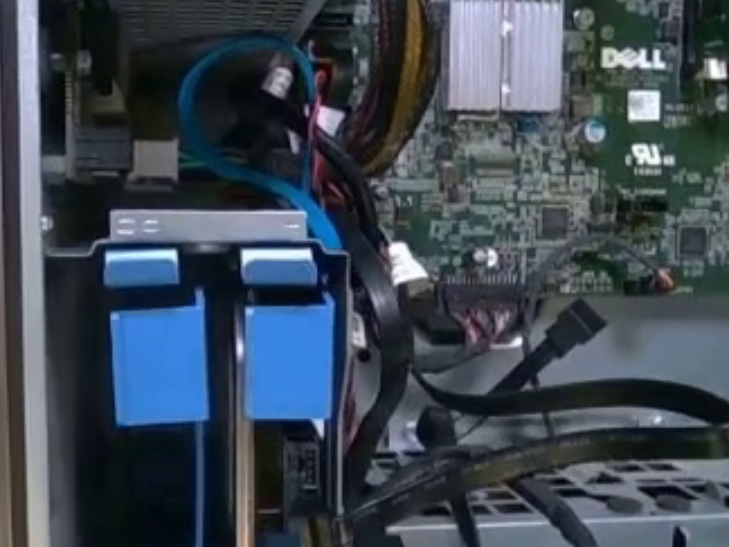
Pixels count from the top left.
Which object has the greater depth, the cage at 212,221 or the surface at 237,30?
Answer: My answer is the surface at 237,30.
